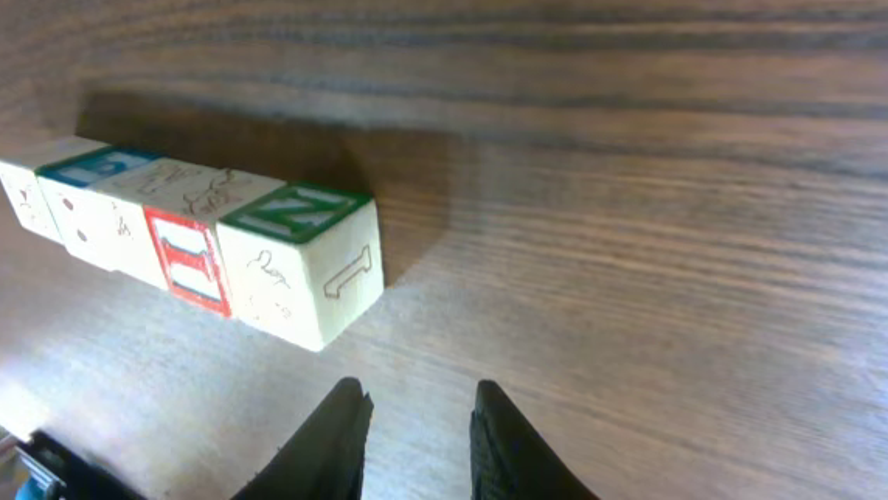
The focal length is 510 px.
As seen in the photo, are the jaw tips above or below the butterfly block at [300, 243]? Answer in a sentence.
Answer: In the photo, the jaw tips are below the butterfly block at [300, 243].
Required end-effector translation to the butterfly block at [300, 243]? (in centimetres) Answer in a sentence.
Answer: That's 2.6 centimeters left, 1.9 centimeters up and 3.0 centimeters forward.
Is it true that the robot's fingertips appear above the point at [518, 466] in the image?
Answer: Yes.
